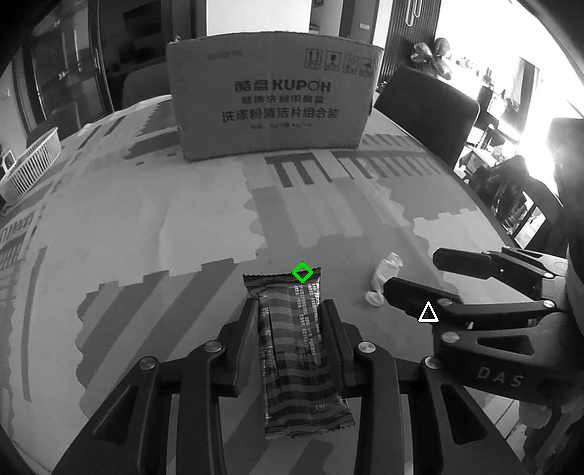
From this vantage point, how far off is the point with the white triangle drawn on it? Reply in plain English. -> About 3.6 in from the camera.
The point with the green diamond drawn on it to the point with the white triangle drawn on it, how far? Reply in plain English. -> My estimate is 2.9 in.
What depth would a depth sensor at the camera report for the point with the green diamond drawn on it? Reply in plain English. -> About 5.1 in from the camera.
